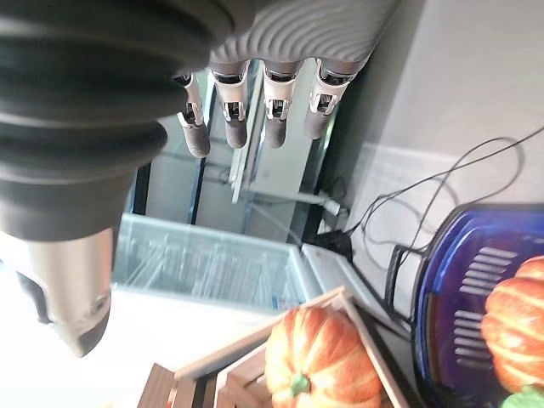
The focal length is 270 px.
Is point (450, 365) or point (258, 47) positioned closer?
point (258, 47)

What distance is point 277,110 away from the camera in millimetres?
165

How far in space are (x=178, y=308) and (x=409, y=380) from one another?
689 mm

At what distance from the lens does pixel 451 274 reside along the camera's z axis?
1.680 ft

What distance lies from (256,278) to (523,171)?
3.283 feet

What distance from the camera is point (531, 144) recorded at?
0.766 m

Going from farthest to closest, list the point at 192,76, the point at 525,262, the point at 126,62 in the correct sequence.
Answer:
the point at 525,262, the point at 192,76, the point at 126,62

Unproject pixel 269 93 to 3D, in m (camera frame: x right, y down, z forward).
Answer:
(0.005, -0.071, 0.155)

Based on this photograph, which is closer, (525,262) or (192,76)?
(192,76)

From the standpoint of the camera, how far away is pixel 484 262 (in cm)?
49.4

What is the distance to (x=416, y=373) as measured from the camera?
0.476 meters

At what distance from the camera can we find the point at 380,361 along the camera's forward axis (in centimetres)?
46.3

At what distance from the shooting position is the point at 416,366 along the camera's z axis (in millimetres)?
481

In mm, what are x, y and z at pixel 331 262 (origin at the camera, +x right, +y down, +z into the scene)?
(386, 246, 1451)

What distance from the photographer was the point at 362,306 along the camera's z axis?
631 millimetres

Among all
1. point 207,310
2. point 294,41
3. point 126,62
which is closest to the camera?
point 126,62

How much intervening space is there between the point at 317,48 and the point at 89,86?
70 millimetres

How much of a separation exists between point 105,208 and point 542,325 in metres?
0.546

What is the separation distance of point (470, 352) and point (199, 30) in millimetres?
634

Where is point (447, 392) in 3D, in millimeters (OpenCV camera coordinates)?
(298, 279, 426)

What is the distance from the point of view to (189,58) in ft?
0.206

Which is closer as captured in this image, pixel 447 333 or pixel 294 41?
pixel 294 41

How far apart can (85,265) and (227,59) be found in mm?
79
